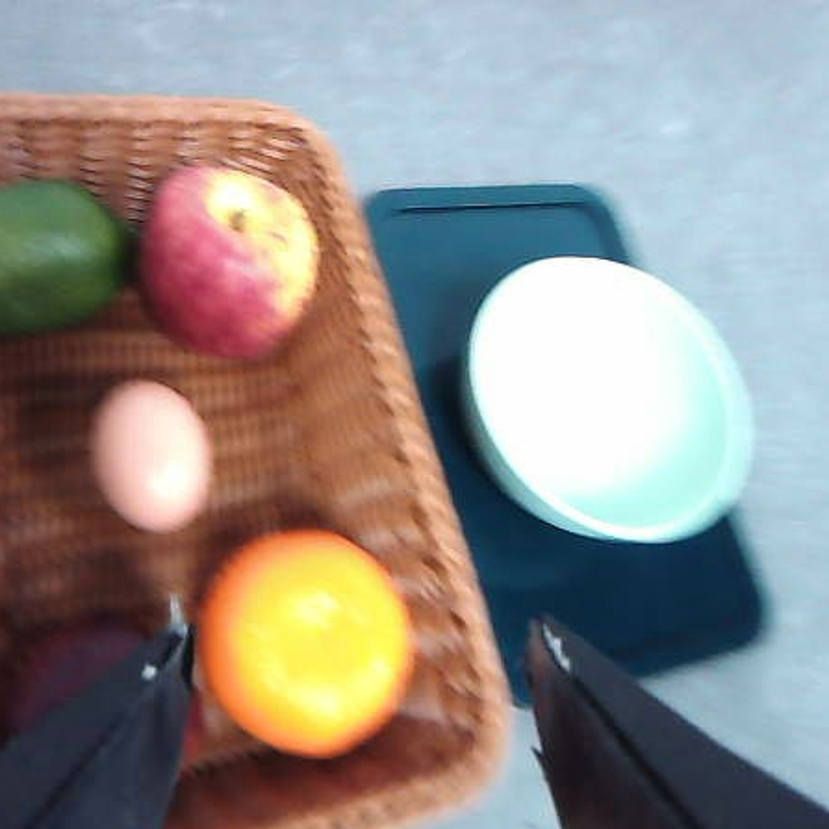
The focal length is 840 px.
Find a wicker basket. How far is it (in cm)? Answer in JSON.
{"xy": [2, 548], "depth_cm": 32.5}
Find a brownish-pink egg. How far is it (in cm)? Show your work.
Location: (151, 446)
Edge pixels: (151, 382), (151, 529)
Apparent size = 529 - 382 = 147 px
Physical size ≈ 5.7 cm
Depth = focal length * physical size / apparent size = 840 * 5.7 / 147 = 32.6 cm
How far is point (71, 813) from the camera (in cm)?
8.2
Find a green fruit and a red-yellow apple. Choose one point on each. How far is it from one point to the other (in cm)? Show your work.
Green fruit: at (26, 258), depth ≈ 31.4 cm
Red-yellow apple: at (229, 242), depth ≈ 32.1 cm
Offset in the image plane ≈ 7.4 cm
Depth offset = 32.1 - 31.4 = 0.7 cm
Straight-line distance = sqrt(offset in the image plane^2 + depth offset^2) = sqrt(7.4^2 + 0.7^2) = 7.4 cm
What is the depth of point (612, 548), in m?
0.429
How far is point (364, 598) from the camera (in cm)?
30.2
